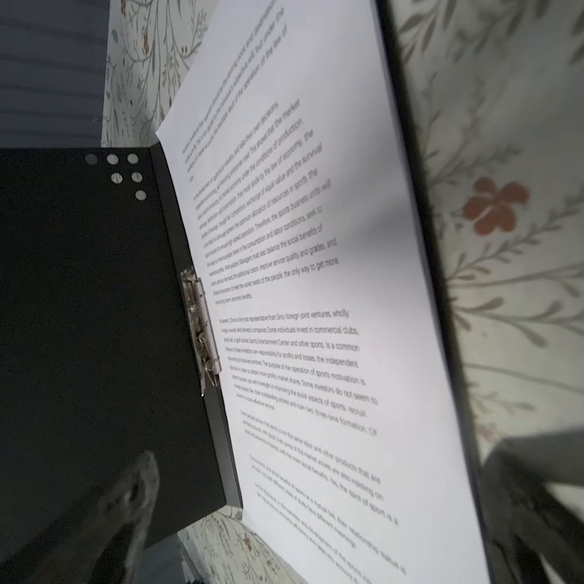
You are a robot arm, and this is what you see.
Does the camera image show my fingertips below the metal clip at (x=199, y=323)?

yes

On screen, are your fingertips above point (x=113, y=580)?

yes

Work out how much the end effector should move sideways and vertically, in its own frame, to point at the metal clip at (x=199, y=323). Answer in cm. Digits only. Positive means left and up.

(+9.6, -5.9)

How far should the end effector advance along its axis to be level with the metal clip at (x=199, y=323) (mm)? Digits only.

164

